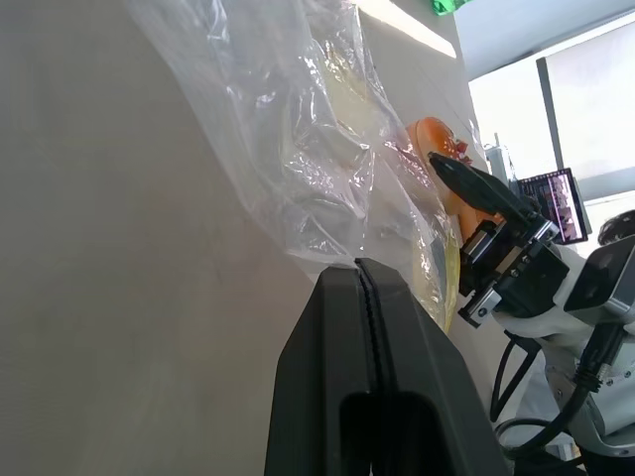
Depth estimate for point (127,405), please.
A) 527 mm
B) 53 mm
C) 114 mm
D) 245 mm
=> C
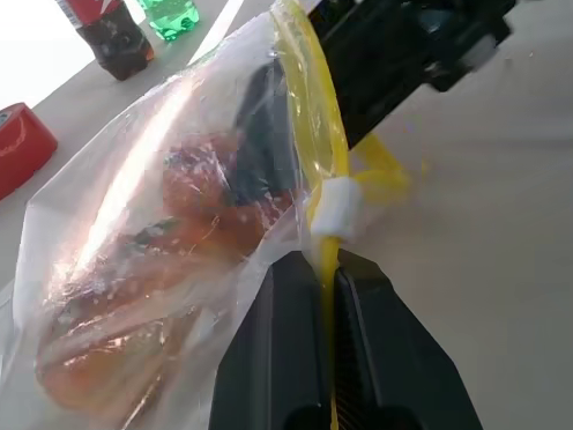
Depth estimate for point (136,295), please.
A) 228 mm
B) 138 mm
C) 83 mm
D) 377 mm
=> B
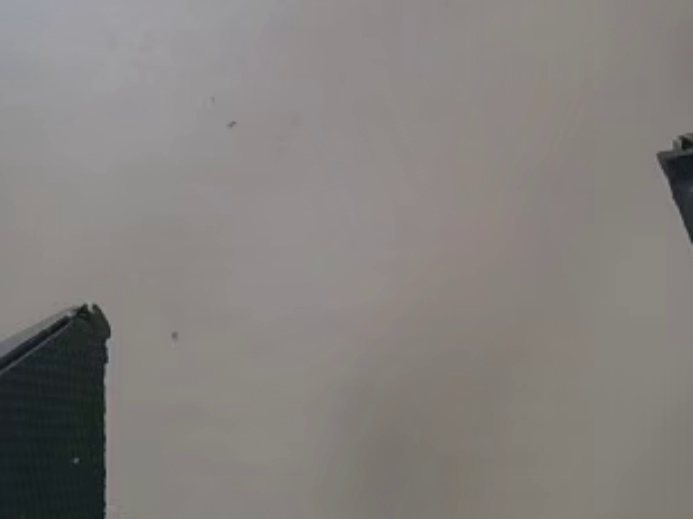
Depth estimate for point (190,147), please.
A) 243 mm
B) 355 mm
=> A
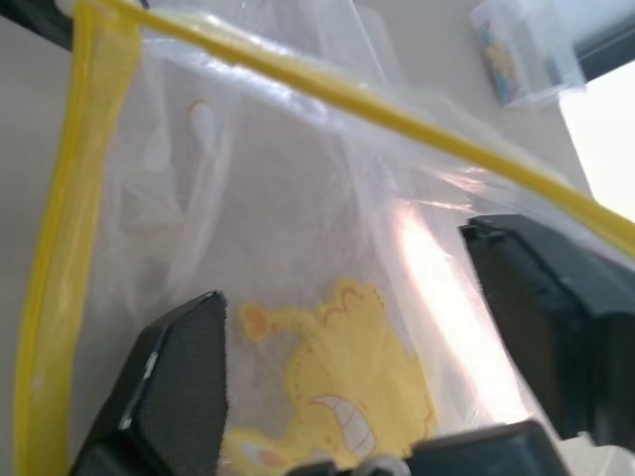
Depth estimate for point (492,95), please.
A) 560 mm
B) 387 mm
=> B
